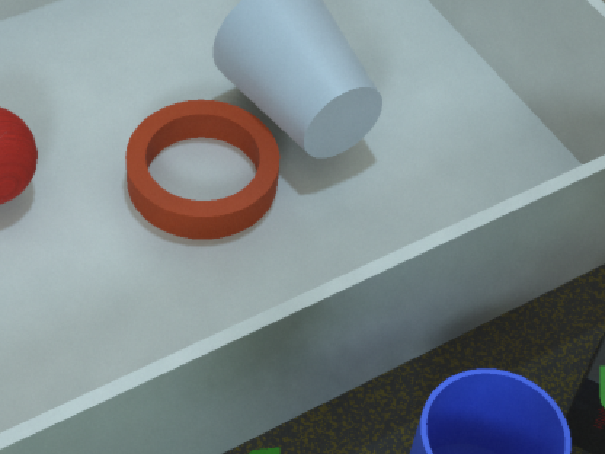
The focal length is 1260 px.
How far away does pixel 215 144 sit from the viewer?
0.877 metres

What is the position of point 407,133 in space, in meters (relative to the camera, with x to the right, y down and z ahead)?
(0.074, -0.066, 0.897)

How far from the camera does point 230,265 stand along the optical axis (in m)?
0.815

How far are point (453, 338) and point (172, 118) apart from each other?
0.788ft

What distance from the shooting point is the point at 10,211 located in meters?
0.828

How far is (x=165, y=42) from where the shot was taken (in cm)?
93.5

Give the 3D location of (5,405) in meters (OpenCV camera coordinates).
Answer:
(-0.176, 0.106, 0.740)

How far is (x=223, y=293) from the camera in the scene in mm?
801

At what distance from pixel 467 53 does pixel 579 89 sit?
4.56 inches

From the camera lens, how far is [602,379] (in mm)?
424

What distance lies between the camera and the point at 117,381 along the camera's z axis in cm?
62.2

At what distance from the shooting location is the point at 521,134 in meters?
0.904
